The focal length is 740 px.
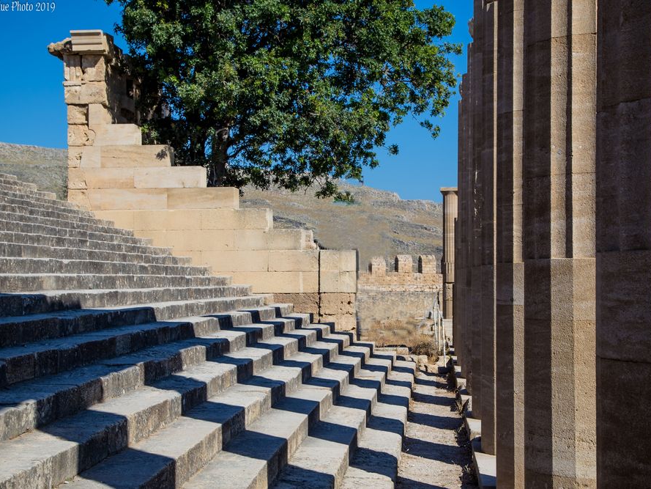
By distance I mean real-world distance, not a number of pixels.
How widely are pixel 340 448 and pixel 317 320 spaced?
7.48 m

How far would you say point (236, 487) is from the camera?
4186 mm

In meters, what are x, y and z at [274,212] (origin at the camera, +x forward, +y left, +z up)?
(68.28, 4.73, 2.90)

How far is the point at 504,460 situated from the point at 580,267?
65.8 inches

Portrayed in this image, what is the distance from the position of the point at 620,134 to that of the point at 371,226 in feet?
227

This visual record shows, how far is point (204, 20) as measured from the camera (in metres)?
15.6

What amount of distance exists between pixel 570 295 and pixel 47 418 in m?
2.94

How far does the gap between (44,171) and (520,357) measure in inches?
2578

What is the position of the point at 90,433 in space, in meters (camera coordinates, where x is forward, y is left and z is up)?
(3.84, 1.22, -0.98)

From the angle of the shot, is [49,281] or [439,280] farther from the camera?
[439,280]

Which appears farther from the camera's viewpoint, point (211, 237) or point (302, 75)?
point (302, 75)

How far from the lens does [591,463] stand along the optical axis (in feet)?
13.4

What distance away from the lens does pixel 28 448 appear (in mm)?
3527

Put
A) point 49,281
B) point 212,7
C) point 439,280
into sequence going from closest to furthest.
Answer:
point 49,281
point 212,7
point 439,280

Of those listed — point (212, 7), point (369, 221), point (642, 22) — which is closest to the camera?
point (642, 22)

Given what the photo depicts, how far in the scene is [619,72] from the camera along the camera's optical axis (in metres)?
2.84

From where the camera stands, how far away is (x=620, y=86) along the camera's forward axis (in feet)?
9.33

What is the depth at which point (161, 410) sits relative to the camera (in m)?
4.75

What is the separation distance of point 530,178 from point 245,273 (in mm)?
9383

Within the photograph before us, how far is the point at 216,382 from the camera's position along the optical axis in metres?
5.98

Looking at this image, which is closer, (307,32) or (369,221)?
(307,32)

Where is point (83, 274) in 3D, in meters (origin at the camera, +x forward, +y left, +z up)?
(7.70, 2.52, -0.31)

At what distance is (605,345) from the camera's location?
2.88 meters
